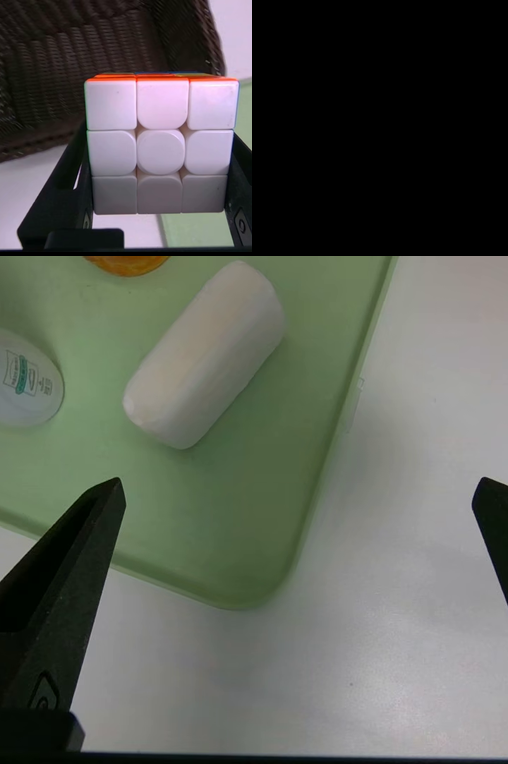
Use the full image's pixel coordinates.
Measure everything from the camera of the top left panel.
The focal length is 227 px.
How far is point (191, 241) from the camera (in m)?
0.299
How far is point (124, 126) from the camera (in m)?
0.093
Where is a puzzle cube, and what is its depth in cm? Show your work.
Pixel: (160, 152)
Endpoints: (88, 143), (232, 142)
Apparent size = √((232 - 88)² + (143 - 142)²) = 144 px
Physical size ≈ 6.1 cm
Distance from the camera = focal length · physical size / apparent size = 227 · 6.1 / 144 = 9.6 cm
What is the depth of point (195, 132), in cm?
9.5
